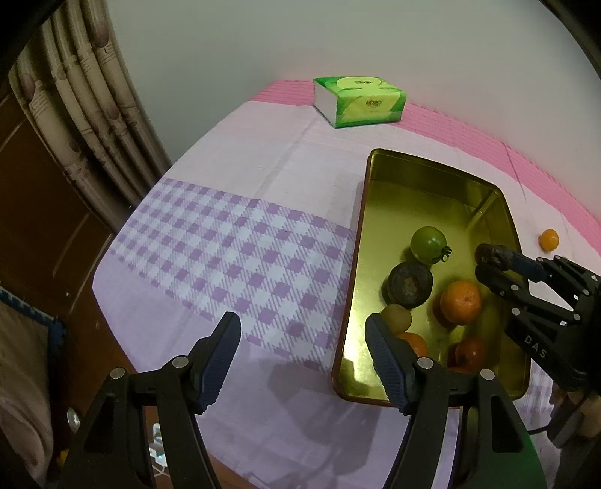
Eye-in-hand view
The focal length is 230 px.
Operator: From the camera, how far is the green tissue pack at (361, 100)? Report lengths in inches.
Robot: The green tissue pack at (361, 100) sits about 11.2 inches away.
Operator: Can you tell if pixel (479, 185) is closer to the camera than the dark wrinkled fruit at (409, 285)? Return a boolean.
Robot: False
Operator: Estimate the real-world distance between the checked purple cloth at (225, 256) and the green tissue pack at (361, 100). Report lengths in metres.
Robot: About 0.292 metres apart.
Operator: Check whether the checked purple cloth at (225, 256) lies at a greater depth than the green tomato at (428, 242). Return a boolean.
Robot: True
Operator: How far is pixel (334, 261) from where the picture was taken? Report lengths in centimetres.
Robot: The depth is 21.1 centimetres.
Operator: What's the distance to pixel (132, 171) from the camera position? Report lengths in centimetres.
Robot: 76.4 centimetres or so.
